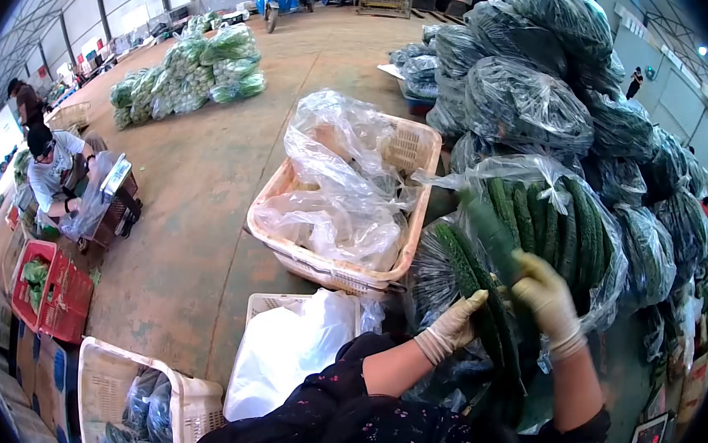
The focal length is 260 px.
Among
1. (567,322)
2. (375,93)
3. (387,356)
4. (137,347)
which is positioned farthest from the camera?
(375,93)

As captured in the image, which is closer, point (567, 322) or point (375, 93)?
point (567, 322)

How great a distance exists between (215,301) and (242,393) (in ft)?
1.44

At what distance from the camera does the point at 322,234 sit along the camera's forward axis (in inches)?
24.27

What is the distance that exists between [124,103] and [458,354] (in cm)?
298.3

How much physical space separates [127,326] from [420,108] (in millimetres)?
2094

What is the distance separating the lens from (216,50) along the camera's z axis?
138.6cm

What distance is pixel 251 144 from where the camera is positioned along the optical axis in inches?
54.15

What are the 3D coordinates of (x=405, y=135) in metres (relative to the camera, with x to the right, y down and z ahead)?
(0.214, -0.357, 1.024)

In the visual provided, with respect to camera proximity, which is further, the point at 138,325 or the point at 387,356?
the point at 138,325

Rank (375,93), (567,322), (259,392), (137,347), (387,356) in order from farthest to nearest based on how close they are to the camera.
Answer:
(375,93)
(137,347)
(259,392)
(387,356)
(567,322)

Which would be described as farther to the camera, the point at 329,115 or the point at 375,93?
the point at 375,93

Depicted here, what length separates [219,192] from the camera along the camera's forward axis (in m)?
1.21

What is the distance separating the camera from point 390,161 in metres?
1.16

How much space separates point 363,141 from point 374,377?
2.739ft

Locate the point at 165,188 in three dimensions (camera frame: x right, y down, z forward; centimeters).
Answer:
(-107.8, -19.0, 119.0)

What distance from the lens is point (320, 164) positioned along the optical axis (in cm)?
75.7

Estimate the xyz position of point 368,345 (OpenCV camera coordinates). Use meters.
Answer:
(0.027, 0.223, 0.428)

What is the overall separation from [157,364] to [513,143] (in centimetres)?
120.9

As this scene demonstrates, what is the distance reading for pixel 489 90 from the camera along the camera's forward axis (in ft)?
2.04

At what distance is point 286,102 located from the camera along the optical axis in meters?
1.70

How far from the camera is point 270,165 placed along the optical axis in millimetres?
1315

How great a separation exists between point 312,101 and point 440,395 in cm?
110.3
